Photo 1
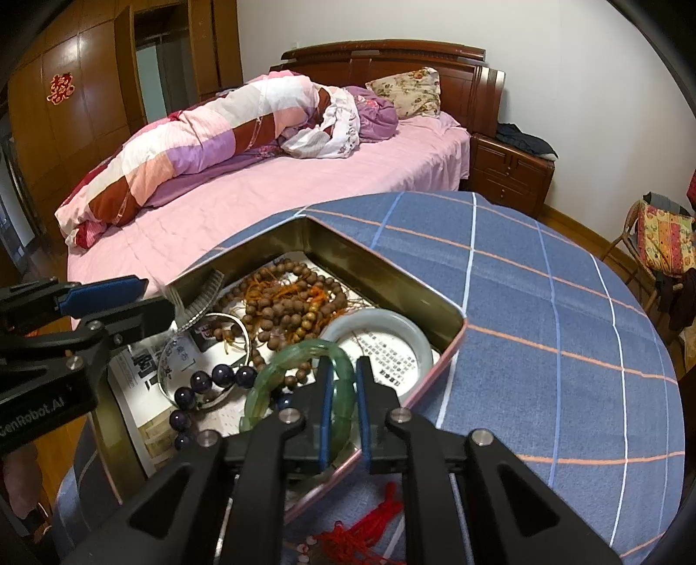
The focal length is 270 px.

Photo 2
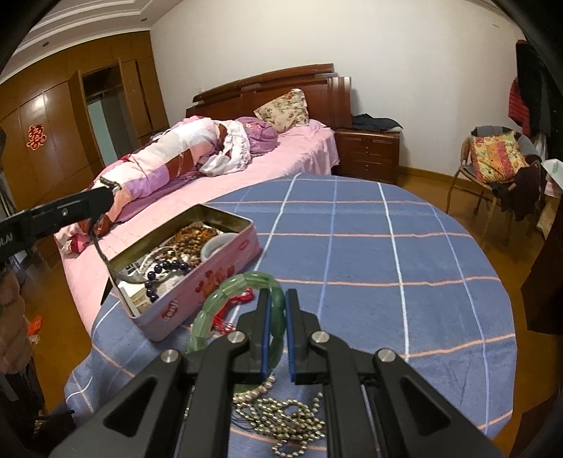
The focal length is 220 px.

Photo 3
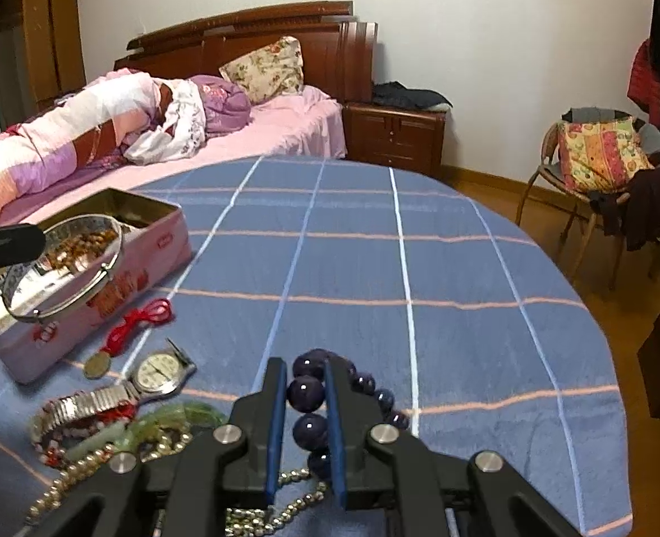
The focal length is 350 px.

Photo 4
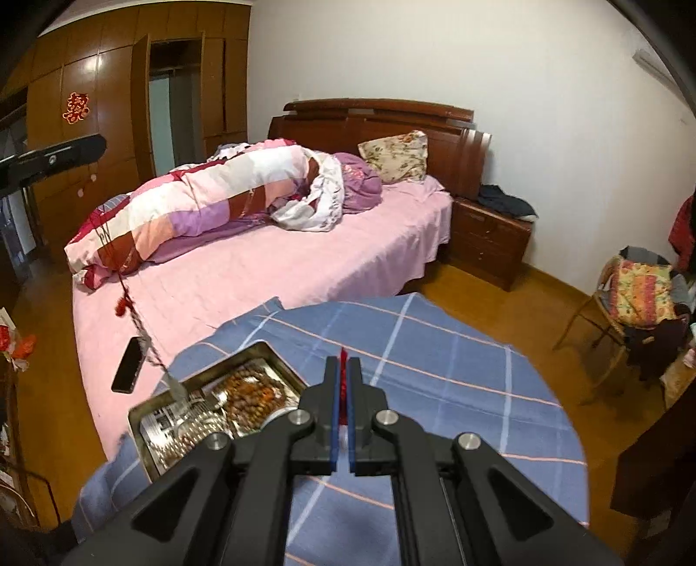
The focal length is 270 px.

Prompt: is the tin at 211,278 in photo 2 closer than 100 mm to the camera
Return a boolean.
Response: false

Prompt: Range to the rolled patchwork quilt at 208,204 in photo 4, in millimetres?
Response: 833 mm

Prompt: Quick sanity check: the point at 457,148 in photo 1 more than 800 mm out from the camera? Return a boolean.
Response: true

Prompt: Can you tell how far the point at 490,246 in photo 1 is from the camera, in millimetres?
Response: 235 mm

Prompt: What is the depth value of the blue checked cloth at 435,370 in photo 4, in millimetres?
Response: 330 mm

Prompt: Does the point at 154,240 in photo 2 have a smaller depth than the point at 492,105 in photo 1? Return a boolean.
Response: true

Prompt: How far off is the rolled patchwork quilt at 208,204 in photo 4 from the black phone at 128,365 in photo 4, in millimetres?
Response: 617 mm

